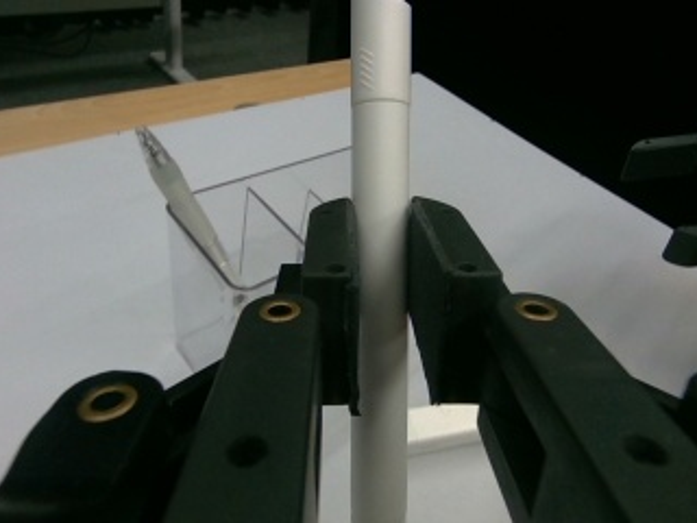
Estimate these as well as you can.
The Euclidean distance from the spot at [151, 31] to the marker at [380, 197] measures 96.8 inches.
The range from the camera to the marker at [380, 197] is 3.6 inches.
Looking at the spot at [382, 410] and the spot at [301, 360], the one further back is the spot at [382, 410].
